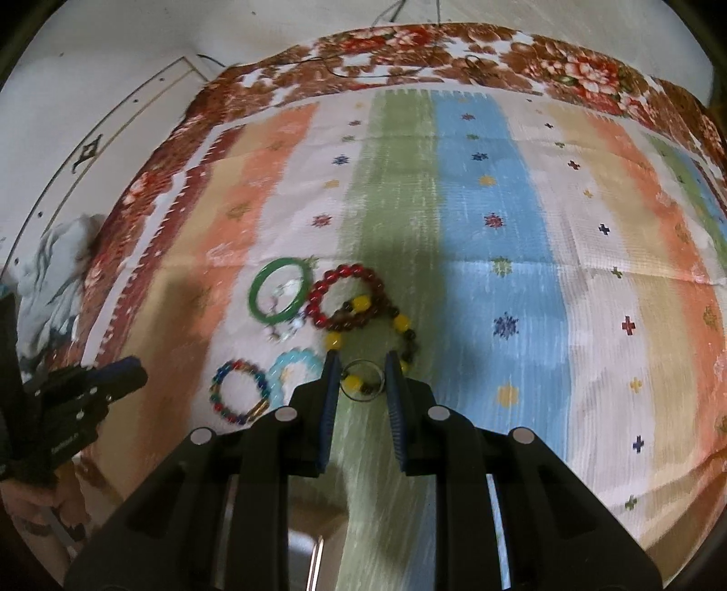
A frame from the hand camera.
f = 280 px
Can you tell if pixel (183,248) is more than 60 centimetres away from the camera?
No.
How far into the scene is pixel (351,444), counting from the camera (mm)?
The camera sees pixel (351,444) at a depth of 196 millimetres.
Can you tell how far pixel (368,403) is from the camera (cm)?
The distance from the camera to pixel (368,403) is 21 centimetres.
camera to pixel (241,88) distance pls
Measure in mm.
The camera is separated from pixel (241,88) by 622 millimetres.
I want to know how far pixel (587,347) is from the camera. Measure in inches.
The depth of pixel (587,347) is 7 inches.
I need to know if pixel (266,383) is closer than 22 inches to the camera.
Yes.
